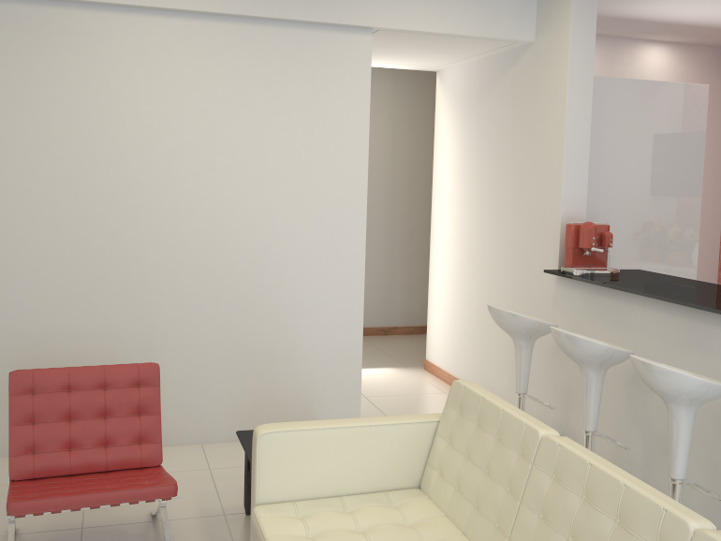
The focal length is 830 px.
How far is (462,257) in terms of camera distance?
6974mm

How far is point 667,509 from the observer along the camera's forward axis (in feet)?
7.20

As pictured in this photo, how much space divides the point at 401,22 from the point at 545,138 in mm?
1246

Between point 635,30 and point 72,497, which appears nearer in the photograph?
point 72,497

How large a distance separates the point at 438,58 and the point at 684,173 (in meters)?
2.14

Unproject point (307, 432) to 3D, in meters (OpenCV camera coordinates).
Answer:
(-0.22, 0.67, 3.43)

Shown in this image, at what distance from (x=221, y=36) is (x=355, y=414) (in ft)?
8.74

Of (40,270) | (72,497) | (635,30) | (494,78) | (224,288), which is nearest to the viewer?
(72,497)

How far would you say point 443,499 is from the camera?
336cm

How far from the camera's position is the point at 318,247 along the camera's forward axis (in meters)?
5.56

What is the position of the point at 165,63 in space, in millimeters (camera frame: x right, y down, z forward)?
(-1211, -1287, 5143)

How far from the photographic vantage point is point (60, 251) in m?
5.10

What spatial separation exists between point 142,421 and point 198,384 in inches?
51.4

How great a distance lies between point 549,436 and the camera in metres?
2.80

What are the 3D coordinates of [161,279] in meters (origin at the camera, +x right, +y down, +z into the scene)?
(-1.26, 0.06, 5.29)

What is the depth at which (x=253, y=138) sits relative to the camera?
5.35 meters

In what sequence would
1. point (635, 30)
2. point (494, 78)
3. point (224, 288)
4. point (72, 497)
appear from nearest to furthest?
point (72, 497) < point (224, 288) < point (494, 78) < point (635, 30)

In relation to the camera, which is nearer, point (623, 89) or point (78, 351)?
point (78, 351)

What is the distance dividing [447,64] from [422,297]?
10.7 ft

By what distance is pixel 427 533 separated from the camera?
315 cm

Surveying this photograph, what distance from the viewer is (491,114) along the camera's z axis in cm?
642

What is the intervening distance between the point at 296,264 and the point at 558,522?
126 inches
